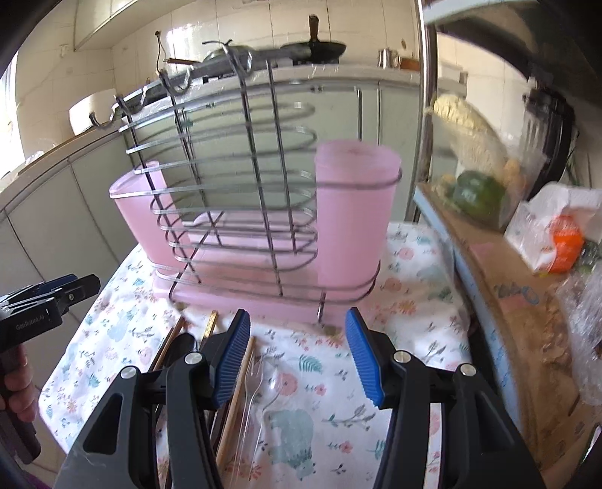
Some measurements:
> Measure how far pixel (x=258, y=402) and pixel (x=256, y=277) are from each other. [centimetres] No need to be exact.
13 cm
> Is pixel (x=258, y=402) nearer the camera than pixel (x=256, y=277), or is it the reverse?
pixel (x=258, y=402)
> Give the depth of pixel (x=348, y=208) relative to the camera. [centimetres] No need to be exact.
15 cm
